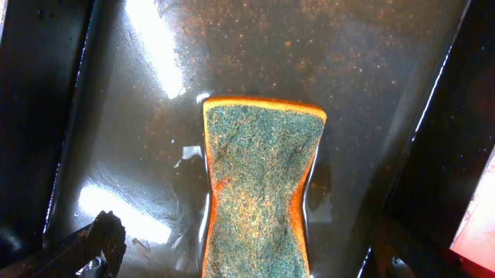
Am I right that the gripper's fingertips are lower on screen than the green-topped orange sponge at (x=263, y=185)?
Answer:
yes
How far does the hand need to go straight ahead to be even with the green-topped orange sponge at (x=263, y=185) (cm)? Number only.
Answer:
2.3
